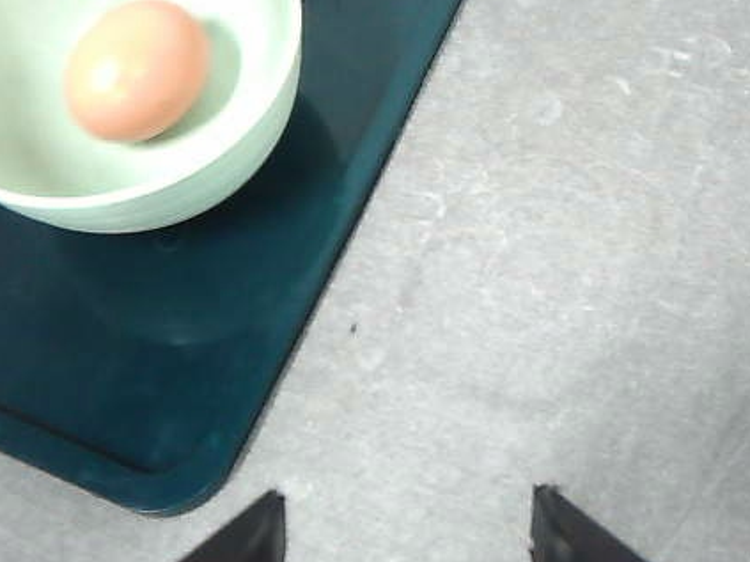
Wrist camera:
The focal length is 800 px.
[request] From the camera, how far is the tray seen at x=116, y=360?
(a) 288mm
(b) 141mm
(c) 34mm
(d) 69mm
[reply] (a)
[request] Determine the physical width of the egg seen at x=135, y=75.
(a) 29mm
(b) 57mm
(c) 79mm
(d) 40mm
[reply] (b)
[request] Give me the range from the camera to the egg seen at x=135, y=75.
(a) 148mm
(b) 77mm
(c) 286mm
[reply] (c)
